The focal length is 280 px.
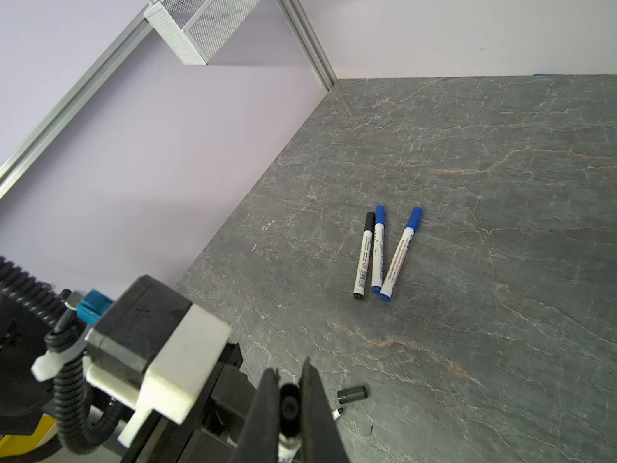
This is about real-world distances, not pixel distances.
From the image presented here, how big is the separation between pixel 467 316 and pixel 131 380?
0.340 meters

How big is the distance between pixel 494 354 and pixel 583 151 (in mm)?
255

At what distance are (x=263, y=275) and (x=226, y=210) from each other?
0.271 metres

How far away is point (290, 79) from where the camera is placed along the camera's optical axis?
720mm

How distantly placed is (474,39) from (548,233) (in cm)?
32.4

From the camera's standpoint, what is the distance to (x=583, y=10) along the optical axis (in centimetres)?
35.8

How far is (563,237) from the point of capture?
323 mm

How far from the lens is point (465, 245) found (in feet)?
1.220

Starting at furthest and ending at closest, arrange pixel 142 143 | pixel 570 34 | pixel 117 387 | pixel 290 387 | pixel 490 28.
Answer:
pixel 142 143
pixel 490 28
pixel 570 34
pixel 117 387
pixel 290 387

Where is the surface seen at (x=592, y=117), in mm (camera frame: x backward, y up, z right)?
(-369, 133, 350)

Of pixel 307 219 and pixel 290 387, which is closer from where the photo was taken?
pixel 290 387

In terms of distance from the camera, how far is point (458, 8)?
1.464 feet

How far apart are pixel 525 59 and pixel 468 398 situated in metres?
0.457

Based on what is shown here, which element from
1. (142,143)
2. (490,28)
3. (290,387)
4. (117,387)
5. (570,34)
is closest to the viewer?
(290,387)

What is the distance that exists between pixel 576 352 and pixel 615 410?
0.141ft

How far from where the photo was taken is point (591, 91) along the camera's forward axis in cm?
38.5

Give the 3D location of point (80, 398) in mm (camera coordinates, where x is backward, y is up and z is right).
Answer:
(-115, -68, -99)

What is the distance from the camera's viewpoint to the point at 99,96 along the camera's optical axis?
506 mm

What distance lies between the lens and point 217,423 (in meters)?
0.160

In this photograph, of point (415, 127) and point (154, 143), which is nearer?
point (415, 127)

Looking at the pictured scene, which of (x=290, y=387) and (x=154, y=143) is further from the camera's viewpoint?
(x=154, y=143)

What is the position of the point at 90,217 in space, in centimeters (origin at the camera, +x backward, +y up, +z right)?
(-56.4, 2.9, -47.4)

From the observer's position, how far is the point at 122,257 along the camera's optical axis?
62.7cm
